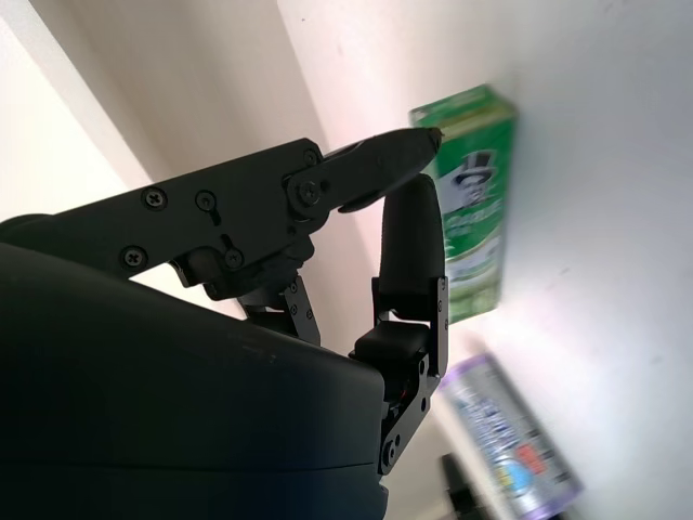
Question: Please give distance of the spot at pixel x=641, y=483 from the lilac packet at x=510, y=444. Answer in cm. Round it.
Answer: Around 10 cm, point to point.

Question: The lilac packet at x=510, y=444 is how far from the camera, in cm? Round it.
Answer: The lilac packet at x=510, y=444 sits about 29 cm away.

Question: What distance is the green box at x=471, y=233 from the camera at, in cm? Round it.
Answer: It's roughly 21 cm from the lens.

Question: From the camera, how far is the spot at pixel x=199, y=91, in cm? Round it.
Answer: I'd say 63 cm.

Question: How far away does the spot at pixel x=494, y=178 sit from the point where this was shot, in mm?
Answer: It's 192 mm away.

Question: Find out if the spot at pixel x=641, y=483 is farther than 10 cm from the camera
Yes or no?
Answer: Yes.

